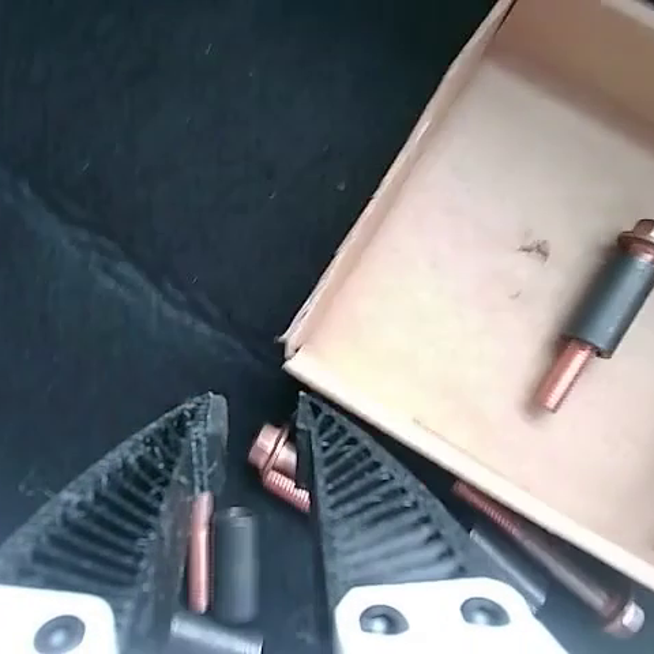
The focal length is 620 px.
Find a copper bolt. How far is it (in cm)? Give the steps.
Pixel: (623, 616)
Endpoints: (496, 501), (638, 632)
Span in the image = √((638 - 496)² + (632 - 501)²) = 193 px
Physical span ≈ 6.5 cm
Depth = focal length · physical span / span in the image = 620 · 6.5 / 193 = 20.9 cm
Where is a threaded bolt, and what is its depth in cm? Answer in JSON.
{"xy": [281, 484], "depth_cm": 22.3}
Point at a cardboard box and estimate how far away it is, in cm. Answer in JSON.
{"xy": [547, 142], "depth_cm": 23.5}
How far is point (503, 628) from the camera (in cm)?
7.4
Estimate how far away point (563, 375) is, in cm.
22.0
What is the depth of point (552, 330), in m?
0.23
